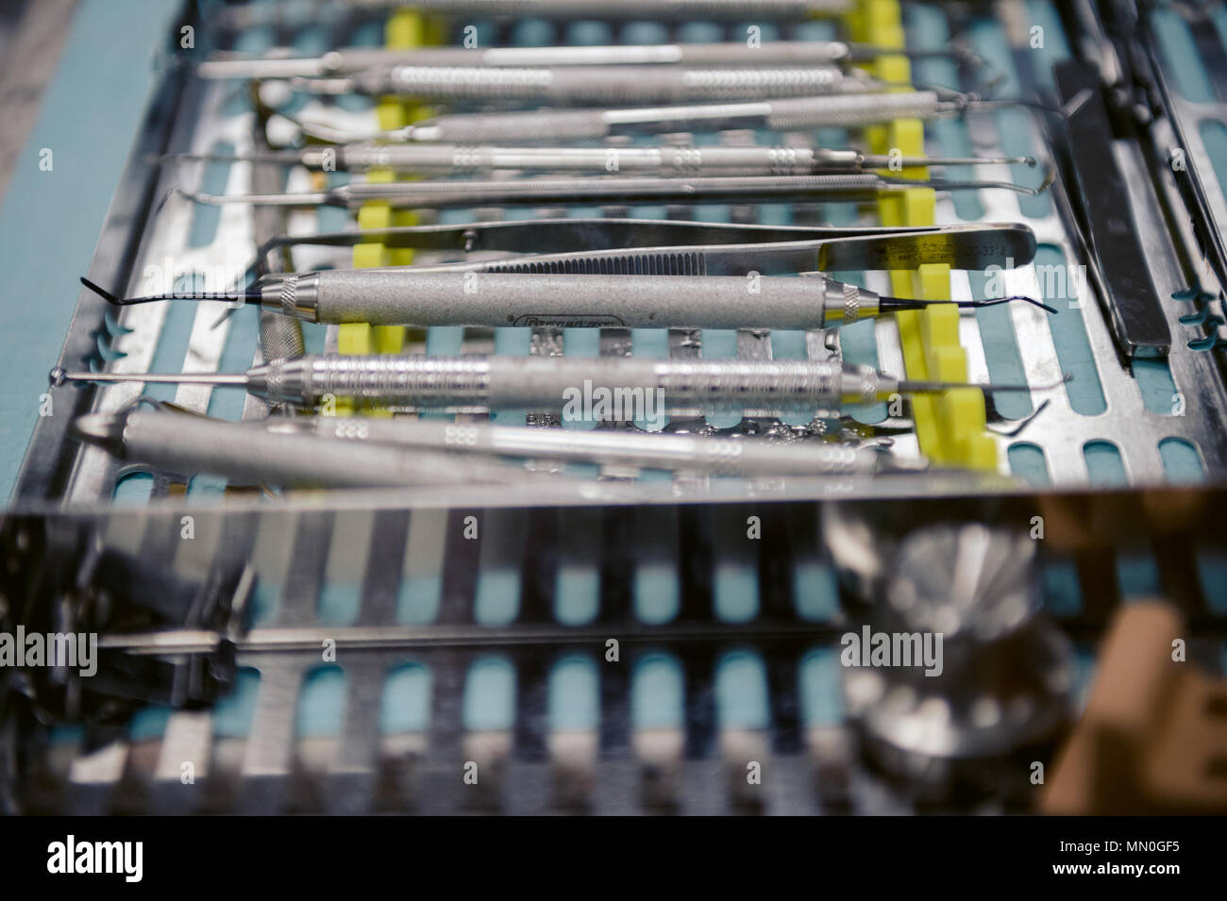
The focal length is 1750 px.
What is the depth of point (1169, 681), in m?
0.279
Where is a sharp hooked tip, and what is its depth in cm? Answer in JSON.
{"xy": [172, 295], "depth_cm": 30.8}
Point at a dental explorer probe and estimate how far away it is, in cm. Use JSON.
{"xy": [557, 385], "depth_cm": 29.9}
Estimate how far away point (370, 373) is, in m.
0.299
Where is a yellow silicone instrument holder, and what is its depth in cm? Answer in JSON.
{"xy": [380, 211], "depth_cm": 32.9}
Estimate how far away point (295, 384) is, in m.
0.299
